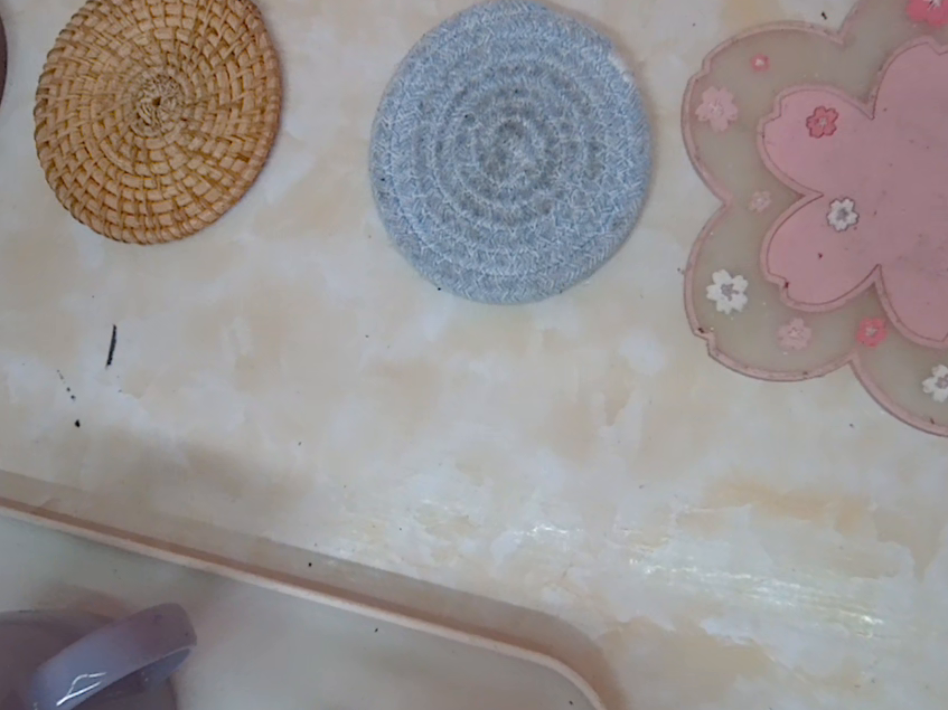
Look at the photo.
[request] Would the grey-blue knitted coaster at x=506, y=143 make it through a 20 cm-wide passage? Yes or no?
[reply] Yes
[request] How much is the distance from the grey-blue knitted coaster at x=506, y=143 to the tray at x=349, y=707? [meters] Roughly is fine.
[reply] Roughly 0.20 m
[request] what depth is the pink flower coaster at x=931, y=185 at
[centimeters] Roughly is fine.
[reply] Roughly 26 cm
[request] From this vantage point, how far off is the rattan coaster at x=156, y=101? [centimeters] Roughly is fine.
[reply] Roughly 30 cm
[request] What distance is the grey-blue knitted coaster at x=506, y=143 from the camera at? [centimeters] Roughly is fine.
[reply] Roughly 28 cm
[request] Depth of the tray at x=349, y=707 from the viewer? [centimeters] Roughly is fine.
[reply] Roughly 27 cm
